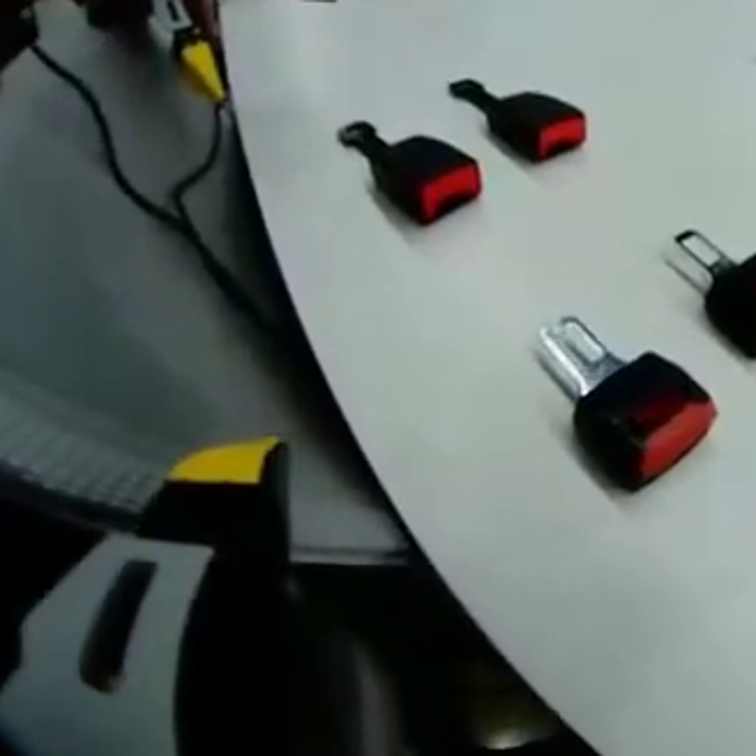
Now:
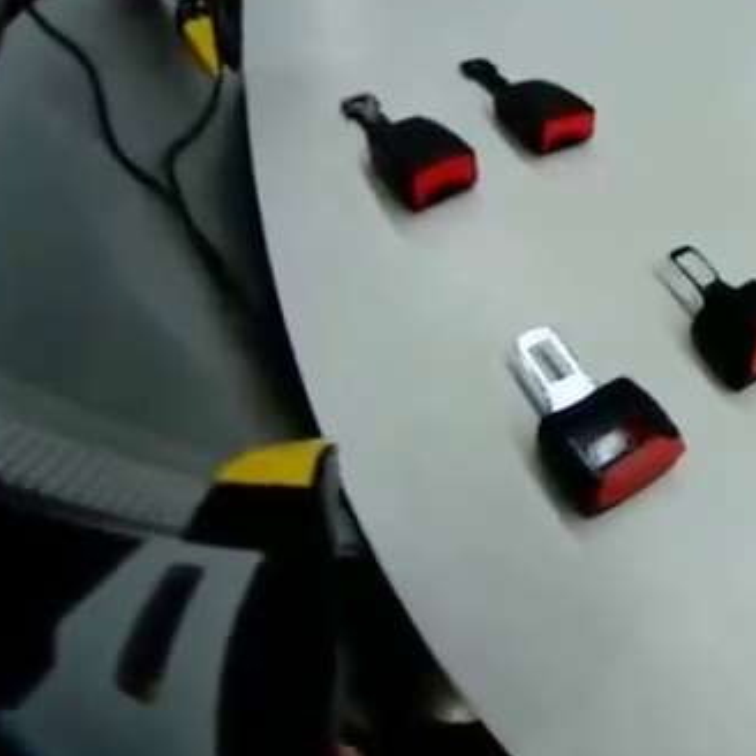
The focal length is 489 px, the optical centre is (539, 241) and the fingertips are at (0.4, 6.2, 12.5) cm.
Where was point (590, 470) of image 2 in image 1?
[632, 443]
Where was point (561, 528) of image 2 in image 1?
[607, 504]
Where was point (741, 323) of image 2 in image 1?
[752, 296]
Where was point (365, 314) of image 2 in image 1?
[387, 322]
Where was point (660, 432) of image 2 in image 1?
[692, 399]
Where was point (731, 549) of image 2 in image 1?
out of view
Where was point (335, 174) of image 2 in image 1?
[341, 196]
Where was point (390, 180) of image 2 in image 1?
[397, 198]
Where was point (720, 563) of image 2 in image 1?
out of view
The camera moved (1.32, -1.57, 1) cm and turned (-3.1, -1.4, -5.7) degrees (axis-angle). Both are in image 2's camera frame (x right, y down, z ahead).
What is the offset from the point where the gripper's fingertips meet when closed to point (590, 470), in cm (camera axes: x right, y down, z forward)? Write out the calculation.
In image 1: (632, 443)
Lens distortion: too large to triangulate
Depth: about 17.1 cm
Right of the camera: about 2.0 cm
Down from the camera: about 8.7 cm
Offset = (right, down, depth) - fingertips = (2.0, 8.7, 17.1) - (0.4, 6.2, 12.5) = (1.6, 2.5, 4.6) cm
Between the fingers? no
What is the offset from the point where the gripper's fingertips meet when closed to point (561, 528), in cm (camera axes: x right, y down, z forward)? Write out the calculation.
In image 1: (607, 504)
Lens distortion: too large to triangulate
Depth: about 17.6 cm
Right of the camera: about 0.9 cm
Down from the camera: about 11.8 cm
Offset = (right, down, depth) - fingertips = (0.9, 11.8, 17.6) - (0.4, 6.2, 12.5) = (0.5, 5.6, 5.1) cm
Between the fingers? no
